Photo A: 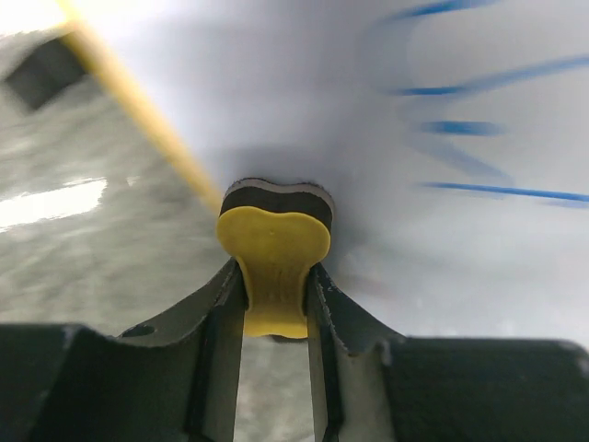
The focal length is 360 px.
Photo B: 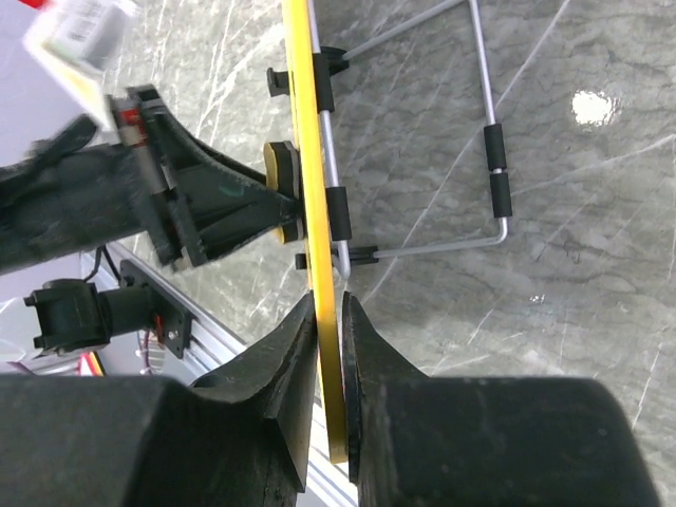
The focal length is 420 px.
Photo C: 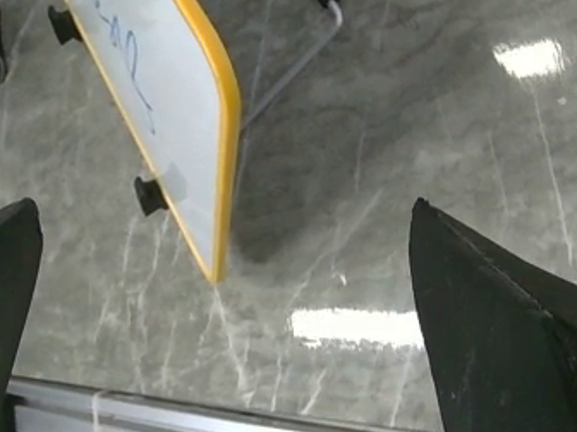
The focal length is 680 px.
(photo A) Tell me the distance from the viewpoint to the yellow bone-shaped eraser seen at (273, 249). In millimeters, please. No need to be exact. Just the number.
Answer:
122
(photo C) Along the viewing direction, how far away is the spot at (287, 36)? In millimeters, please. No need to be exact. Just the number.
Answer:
366
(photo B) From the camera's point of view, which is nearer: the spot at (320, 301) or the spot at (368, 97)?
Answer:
spot at (320, 301)
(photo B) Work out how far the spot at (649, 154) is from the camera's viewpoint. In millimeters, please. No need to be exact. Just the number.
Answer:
199
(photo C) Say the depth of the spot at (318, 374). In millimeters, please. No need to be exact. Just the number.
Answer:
374
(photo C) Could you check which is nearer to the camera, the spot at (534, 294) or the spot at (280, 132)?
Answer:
spot at (534, 294)
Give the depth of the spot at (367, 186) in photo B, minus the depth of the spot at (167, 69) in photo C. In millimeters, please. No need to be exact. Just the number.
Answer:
58
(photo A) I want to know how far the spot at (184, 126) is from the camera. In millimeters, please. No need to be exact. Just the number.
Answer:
122
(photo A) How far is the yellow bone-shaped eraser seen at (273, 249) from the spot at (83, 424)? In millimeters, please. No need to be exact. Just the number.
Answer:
88
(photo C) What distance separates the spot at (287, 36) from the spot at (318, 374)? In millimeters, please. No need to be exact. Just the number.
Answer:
184
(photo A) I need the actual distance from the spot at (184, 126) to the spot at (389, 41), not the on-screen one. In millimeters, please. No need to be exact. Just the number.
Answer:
71
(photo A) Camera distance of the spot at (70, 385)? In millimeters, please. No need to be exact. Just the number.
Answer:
35
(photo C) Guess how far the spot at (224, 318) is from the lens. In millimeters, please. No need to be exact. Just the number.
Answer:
410
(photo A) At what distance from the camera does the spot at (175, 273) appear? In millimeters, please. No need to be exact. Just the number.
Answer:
180
